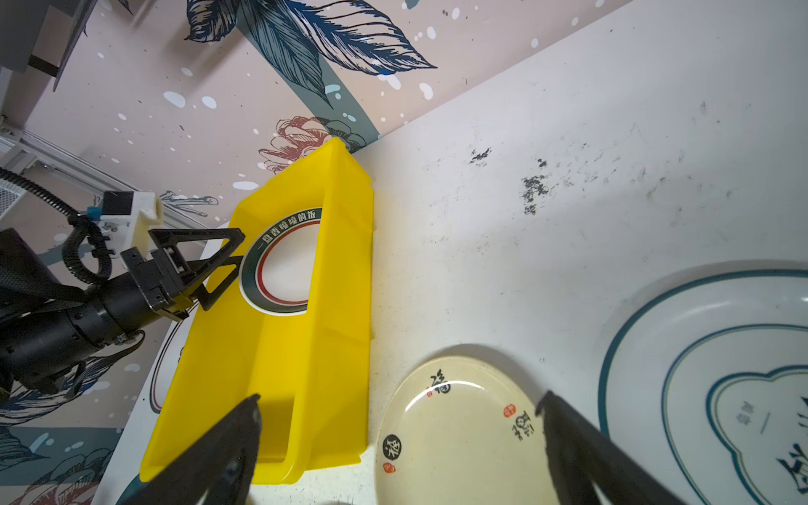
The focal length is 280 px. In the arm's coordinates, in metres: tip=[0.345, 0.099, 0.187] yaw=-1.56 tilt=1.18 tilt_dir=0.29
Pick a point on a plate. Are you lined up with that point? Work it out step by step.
Plate: pixel (461, 432)
Where the gripper would land if it went straight down: (526, 440)
Error right in the picture: about -0.052 m
Error up in the picture: about 0.008 m
Picture right, in the arm's axes = (cos(yaw), sin(yaw)) = (cos(-1.56), sin(-1.56)) = (0.011, -1.000)
Picture up, in the arm's axes = (-sin(yaw), cos(yaw)) = (1.000, 0.011)
Move = error right * picture right + error up * picture up = -0.052 * (0.011, -1.000) + 0.008 * (1.000, 0.011) = (0.007, 0.052) m
Target = tip + move = (0.345, 0.099) + (0.007, 0.052) = (0.352, 0.151) m
Distance to move = sqrt(0.007^2 + 0.052^2) = 0.052 m
Lined up (within 0.02 m)? 0.052 >= 0.02, so no
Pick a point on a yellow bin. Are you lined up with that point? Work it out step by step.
Yellow bin: pixel (276, 342)
Where the gripper would land if it went straight down: (526, 440)
Error right in the picture: about -0.321 m
Error up in the picture: about 0.124 m
Picture right, in the arm's axes = (cos(yaw), sin(yaw)) = (cos(-1.56), sin(-1.56)) = (0.011, -1.000)
Picture up, in the arm's axes = (-sin(yaw), cos(yaw)) = (1.000, 0.011)
Move = error right * picture right + error up * picture up = -0.321 * (0.011, -1.000) + 0.124 * (1.000, 0.011) = (0.120, 0.322) m
Target = tip + move = (0.345, 0.099) + (0.120, 0.322) = (0.465, 0.421) m
Distance to move = sqrt(0.120^2 + 0.322^2) = 0.344 m
Lined up (within 0.02 m)? 0.344 >= 0.02, so no
